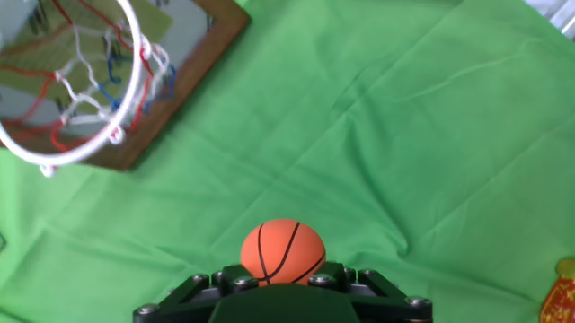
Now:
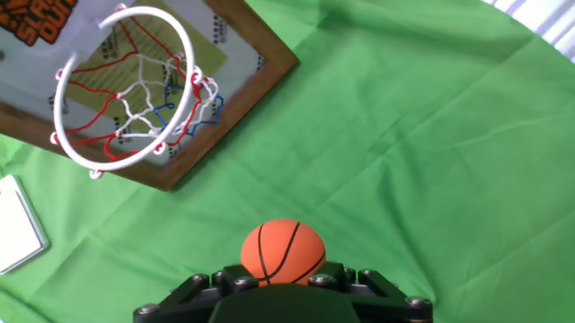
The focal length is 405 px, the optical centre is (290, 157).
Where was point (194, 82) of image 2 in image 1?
[143, 56]
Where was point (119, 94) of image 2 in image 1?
[57, 74]
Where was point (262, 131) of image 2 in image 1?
[220, 98]
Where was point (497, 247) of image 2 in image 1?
[461, 189]
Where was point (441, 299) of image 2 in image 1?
[412, 244]
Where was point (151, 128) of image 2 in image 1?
[99, 109]
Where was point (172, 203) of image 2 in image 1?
[133, 183]
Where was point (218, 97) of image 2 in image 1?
[170, 67]
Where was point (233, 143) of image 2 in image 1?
[190, 113]
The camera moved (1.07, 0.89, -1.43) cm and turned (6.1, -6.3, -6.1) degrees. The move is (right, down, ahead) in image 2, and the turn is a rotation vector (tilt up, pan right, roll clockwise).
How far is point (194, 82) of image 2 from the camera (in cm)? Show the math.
Same point in image 1: (143, 56)
Lens distortion: small
With the camera's turn undone = (143, 56) rotated by (-6.1, 6.3, 6.1) degrees = (203, 91)
Parallax in x = 203 − 194 = 9 px, too small to triangulate
Depth by eye ≈ 31.4 cm
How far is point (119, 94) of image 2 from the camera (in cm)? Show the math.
Same point in image 1: (57, 74)
Lens distortion: small
With the camera's turn undone = (57, 74) rotated by (-6.1, 6.3, 6.1) degrees = (123, 101)
Parallax in y = 101 − 94 = 7 px, too small to triangulate
Depth by eye ≈ 40.1 cm
